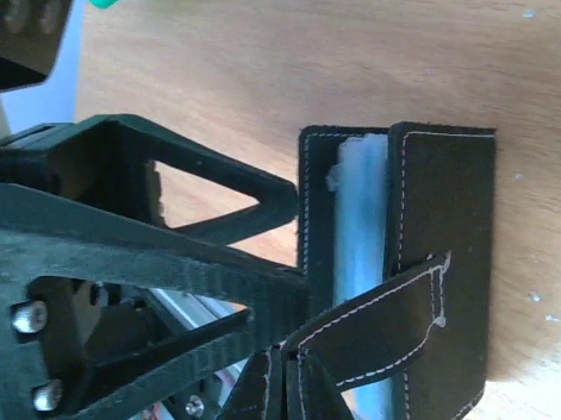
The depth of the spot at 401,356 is 5.2 inches.
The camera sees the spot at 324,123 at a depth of 9.8 inches.
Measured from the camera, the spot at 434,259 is 5.8 inches away.
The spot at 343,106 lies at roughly 9.4 inches from the camera.
